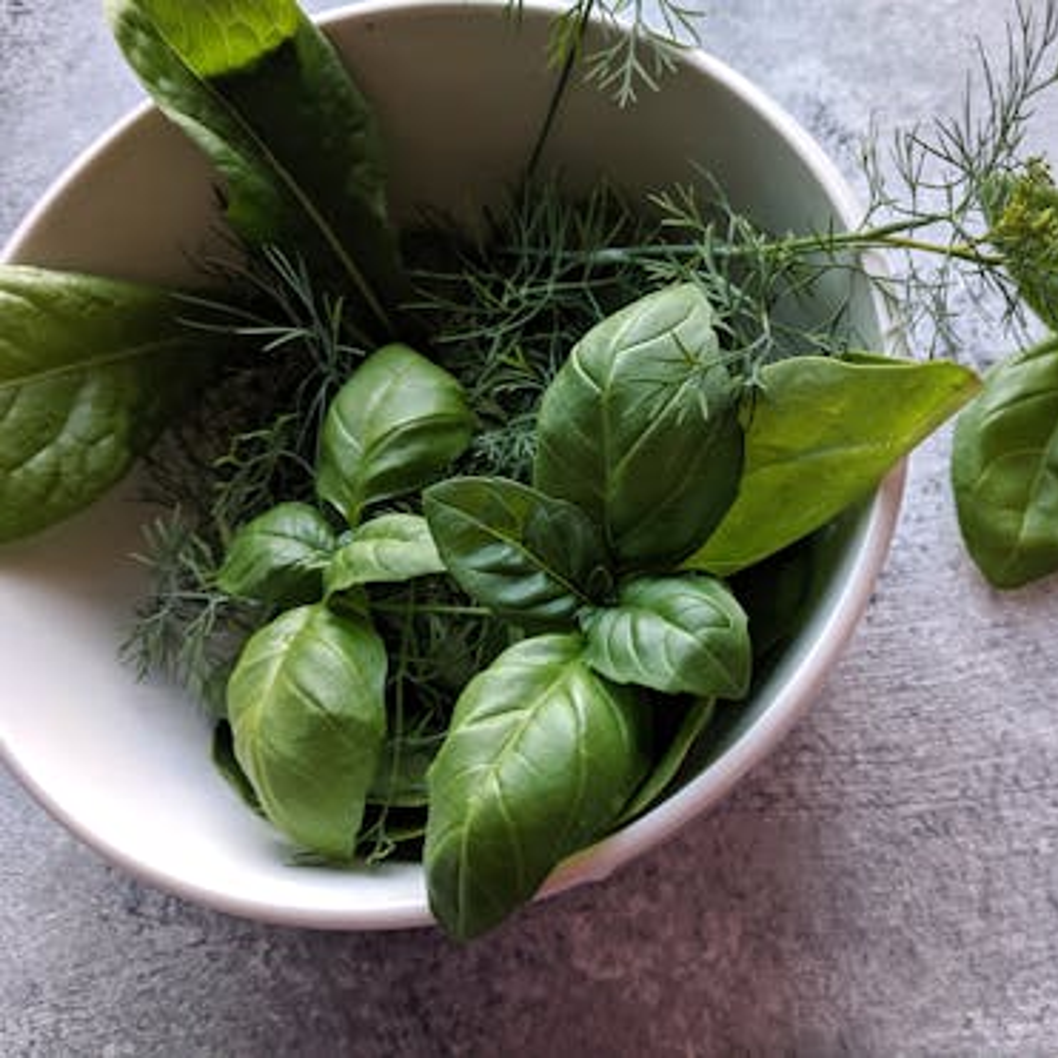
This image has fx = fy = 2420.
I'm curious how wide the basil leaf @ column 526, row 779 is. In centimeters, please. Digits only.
3.3
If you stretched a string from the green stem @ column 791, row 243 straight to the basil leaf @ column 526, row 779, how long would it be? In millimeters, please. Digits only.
119
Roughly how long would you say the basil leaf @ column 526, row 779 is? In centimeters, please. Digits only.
5.7
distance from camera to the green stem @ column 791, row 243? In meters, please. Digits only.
0.474
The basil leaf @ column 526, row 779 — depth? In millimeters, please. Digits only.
433
